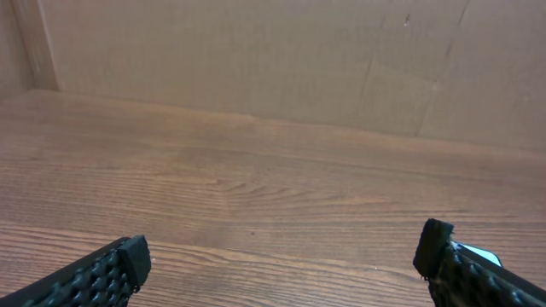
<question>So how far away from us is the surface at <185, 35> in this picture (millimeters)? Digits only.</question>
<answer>546</answer>
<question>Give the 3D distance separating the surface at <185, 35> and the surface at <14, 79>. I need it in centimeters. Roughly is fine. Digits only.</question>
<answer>38</answer>
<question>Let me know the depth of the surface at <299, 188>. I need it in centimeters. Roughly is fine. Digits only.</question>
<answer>41</answer>
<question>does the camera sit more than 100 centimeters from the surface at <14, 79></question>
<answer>No</answer>
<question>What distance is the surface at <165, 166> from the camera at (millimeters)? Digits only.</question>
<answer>418</answer>
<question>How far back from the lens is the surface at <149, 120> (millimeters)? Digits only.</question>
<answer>546</answer>
